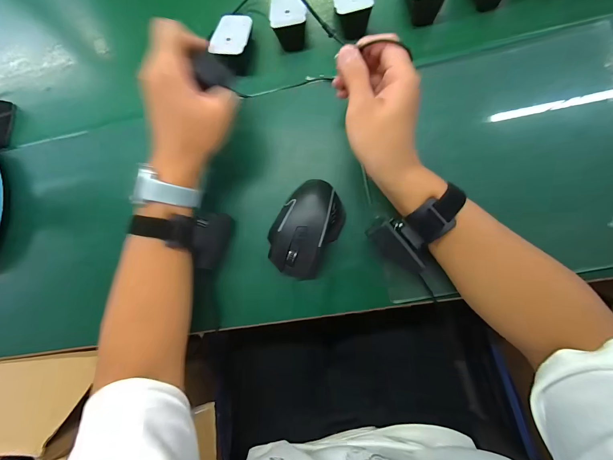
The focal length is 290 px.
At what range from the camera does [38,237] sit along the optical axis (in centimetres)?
44.0

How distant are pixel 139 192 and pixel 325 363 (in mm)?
404

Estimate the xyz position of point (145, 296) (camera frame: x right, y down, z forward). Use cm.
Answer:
(-16.9, 7.0, 30.4)

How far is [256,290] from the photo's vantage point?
374 millimetres

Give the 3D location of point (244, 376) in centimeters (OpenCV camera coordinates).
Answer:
(-10.6, 25.3, 50.0)

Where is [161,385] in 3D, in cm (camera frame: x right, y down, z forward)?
(-14.1, 15.1, 28.2)

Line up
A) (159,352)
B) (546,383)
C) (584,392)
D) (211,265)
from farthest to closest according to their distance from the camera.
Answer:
(211,265) → (159,352) → (546,383) → (584,392)

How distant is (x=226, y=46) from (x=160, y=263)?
27.5 cm

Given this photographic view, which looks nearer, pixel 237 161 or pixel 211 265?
pixel 211 265

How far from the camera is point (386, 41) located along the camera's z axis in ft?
0.868

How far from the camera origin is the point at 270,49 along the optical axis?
1.287 feet

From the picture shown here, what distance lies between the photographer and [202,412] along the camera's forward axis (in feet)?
1.330

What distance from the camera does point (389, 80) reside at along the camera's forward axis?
0.874 feet

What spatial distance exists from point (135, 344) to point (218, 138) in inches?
8.99

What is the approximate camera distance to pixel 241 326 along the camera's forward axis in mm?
368

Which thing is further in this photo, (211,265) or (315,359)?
(315,359)

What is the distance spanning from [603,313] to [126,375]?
452mm

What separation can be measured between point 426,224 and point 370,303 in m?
0.126

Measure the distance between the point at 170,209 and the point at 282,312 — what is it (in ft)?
0.595

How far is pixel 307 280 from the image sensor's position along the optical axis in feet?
1.206

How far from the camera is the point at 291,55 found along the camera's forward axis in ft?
1.290

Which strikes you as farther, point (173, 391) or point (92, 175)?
point (92, 175)

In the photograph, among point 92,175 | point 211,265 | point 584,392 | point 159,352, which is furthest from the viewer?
point 92,175
